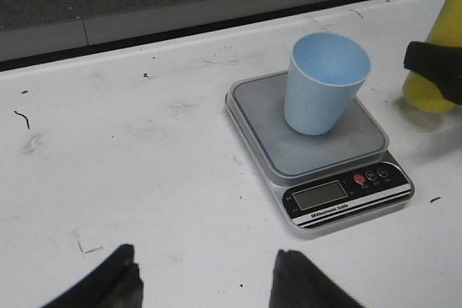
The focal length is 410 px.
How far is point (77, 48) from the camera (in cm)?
54.7
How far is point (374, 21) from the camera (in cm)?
63.6
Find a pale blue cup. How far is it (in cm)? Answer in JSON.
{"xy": [329, 66], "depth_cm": 42.4}
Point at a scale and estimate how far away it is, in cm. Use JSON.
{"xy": [335, 179], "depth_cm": 42.9}
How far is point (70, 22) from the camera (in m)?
0.51
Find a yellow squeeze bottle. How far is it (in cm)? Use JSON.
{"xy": [456, 28], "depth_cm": 40.8}
